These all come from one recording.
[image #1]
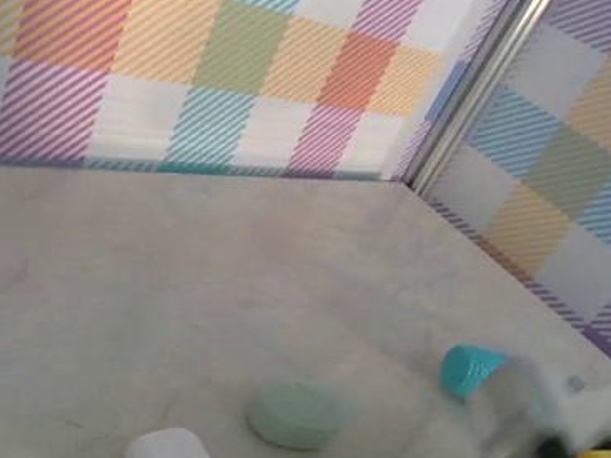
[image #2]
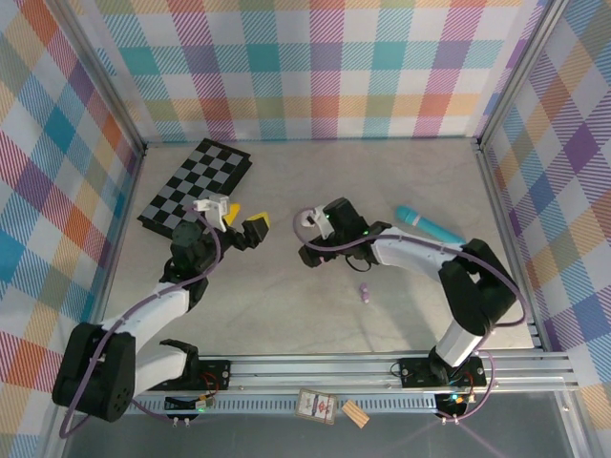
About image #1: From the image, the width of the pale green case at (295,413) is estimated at 6.3 cm.
